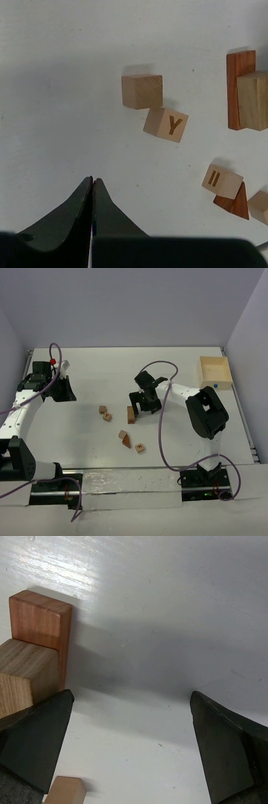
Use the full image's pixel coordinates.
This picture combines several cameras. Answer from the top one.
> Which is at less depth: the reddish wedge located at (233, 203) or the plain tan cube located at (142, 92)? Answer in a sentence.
I'd say the plain tan cube.
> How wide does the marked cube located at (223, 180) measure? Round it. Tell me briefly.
4 centimetres, roughly.
